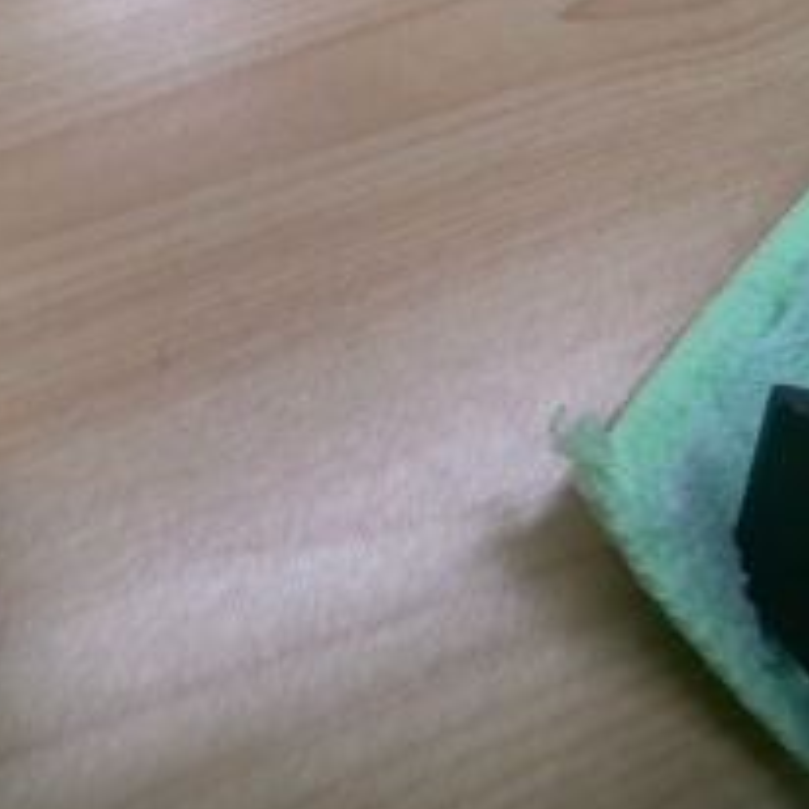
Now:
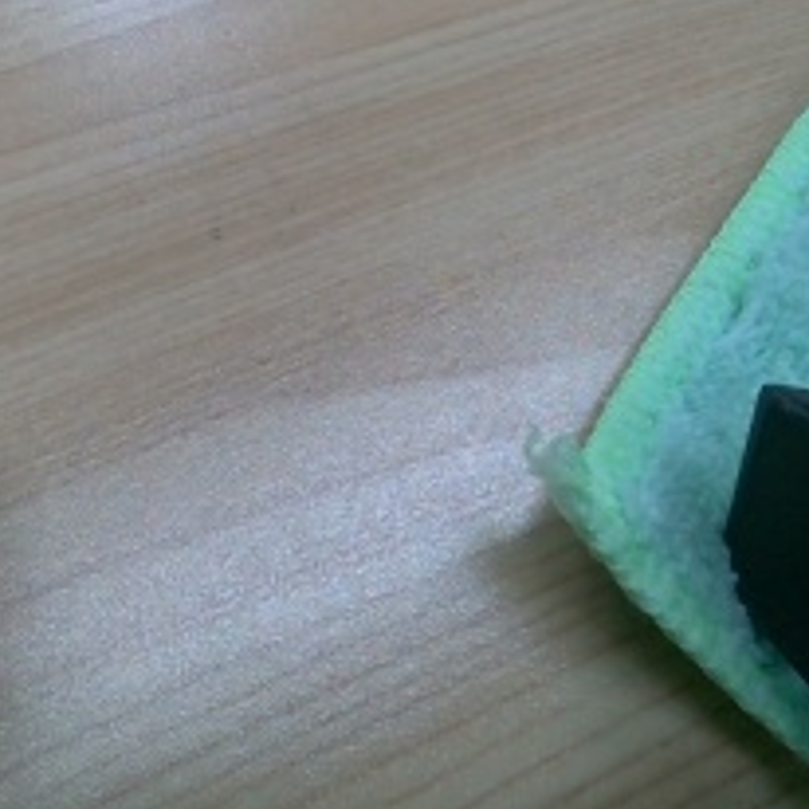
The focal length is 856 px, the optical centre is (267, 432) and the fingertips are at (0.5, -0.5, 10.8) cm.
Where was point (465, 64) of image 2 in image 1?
[437, 165]
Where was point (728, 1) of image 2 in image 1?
[722, 92]
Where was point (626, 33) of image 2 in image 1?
[611, 128]
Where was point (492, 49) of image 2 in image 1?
[467, 147]
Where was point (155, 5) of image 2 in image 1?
[108, 99]
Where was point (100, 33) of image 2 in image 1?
[46, 131]
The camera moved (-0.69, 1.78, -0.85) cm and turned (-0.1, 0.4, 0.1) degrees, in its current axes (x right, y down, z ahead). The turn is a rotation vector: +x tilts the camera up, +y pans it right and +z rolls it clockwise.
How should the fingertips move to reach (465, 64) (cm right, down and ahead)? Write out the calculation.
Same point in image 1: (437, 165)
Lens distortion: small
Corrected for the turn = (437, 165) rotated by (0.1, -0.4, -0.1) degrees = (430, 163)
Disparity in y = 163 − 64 = 99 px
Pixels from centre = 163 − 432 = -269 px
Depth = (focal length × move down − pixels from centre × move ahead) / disparity = (856 × 1.78 − (-269) × (-0.85)) / 99 = (1523.68 − 228.65) / 99 = 1295.03 / 99 = 13.1 cm
Right of the camera = (x − centre x) × depth / focal length = (465 − 267) × 13.1 / 856 = 3.0 cm
Down from the camera = (y − centre y) × depth / focal length = (64 − 432) × 13.1 / 856 = -5.6 cm
From the fingertips = (right, down, depth) − fingertips = (3.0, -5.6, 13.1) − (0.5, -0.5, 10.8) = (2.5, -5.1, 2.3) cm
Between the fingers? no
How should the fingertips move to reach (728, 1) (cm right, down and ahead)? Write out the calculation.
Same point in image 1: (722, 92)
Lens distortion: small
Corrected for the turn = (722, 92) rotated by (0.1, -0.4, -0.1) degrees = (714, 91)
Disparity in y = 91 − 1 = 90 px
Pixels from centre = 91 − 432 = -341 px
Depth = (focal length × move down − pixels from centre × move ahead) / disparity = (856 × 1.78 − (-341) × (-0.85)) / 90 = (1523.68 − 289.85) / 90 = 1233.83 / 90 = 13.7 cm
Right of the camera ≈ 7.5 cm
Down from the camera ≈ -7.0 cm
From the fingertips = (right, down, depth) − fingertips = (7.5, -7.0, 13.7) − (0.5, -0.5, 10.8) = (7.0, -6.5, 2.9) cm
Between the fingers? no
